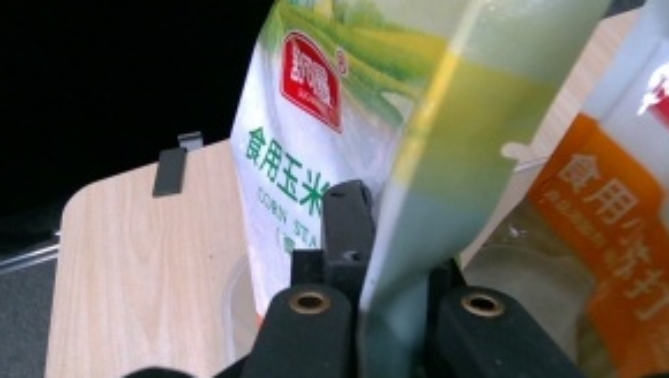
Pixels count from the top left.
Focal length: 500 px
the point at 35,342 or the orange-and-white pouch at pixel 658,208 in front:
the orange-and-white pouch at pixel 658,208
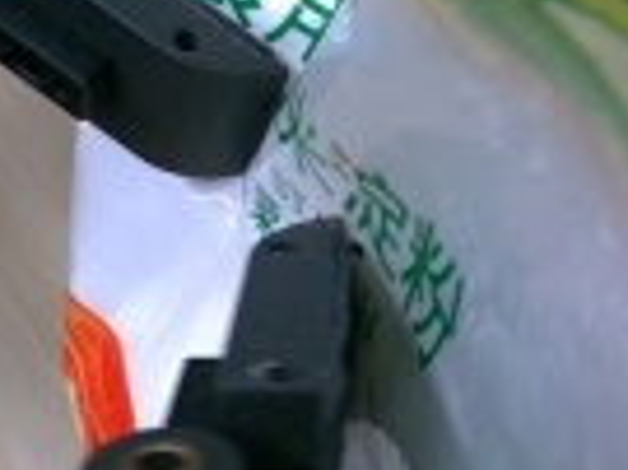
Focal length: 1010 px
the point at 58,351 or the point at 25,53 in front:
the point at 25,53
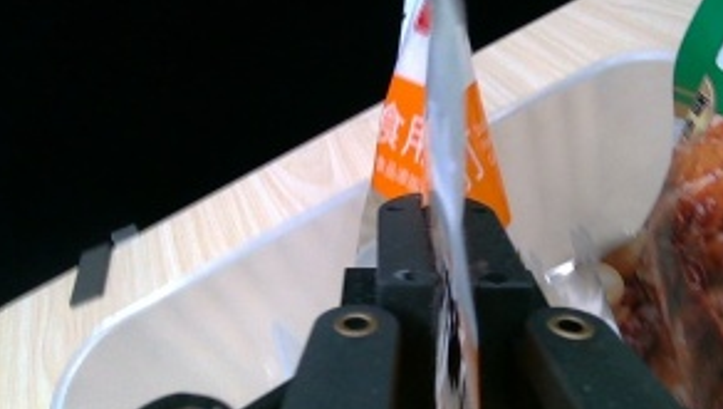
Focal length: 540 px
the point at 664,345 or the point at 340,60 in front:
the point at 664,345
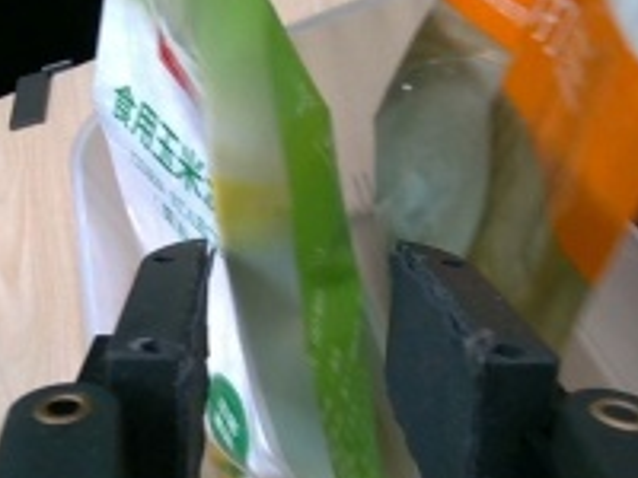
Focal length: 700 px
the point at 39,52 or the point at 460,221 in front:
the point at 460,221
